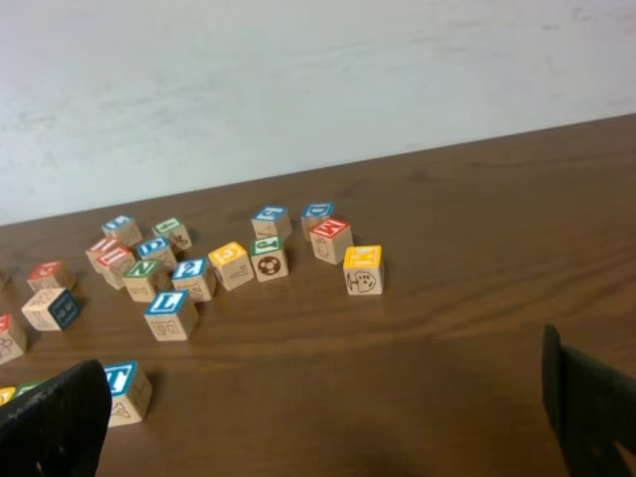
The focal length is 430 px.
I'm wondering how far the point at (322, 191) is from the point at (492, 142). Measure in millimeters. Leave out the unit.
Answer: 246
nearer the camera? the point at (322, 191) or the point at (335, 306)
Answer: point at (335, 306)
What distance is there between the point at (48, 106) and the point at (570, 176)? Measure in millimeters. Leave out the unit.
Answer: 660
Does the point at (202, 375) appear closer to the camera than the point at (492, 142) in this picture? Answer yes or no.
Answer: Yes
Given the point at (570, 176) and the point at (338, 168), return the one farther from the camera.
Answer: point at (338, 168)
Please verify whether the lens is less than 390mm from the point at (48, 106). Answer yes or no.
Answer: No
